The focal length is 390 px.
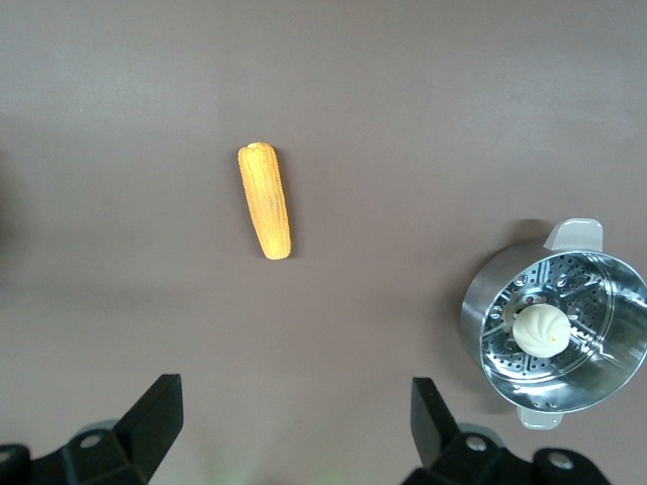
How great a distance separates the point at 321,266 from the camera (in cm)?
57.0

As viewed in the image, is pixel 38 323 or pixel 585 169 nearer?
pixel 585 169

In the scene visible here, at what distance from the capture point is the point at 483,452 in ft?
0.329

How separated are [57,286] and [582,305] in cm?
78.4

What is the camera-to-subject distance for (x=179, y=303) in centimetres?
57.9

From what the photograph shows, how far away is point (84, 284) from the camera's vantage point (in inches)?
22.39

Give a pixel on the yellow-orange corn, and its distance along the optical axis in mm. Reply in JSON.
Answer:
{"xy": [266, 200], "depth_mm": 503}

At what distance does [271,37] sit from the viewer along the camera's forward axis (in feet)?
1.623

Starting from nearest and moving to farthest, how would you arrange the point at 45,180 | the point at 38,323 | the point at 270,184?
1. the point at 270,184
2. the point at 45,180
3. the point at 38,323

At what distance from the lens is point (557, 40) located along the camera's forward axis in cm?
50.2

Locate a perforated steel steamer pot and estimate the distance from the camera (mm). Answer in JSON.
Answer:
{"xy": [524, 375], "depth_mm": 614}

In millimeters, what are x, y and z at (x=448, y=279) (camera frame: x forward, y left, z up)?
(579, -181, -52)

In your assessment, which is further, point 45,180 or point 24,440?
point 24,440

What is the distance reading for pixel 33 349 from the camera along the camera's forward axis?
0.591 metres

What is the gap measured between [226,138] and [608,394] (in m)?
0.634

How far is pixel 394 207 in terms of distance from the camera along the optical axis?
0.551 meters

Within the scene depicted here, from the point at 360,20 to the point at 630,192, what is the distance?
17.63 inches

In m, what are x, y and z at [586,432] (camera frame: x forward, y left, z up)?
(0.650, -0.437, -0.317)

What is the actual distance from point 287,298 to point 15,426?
490 millimetres
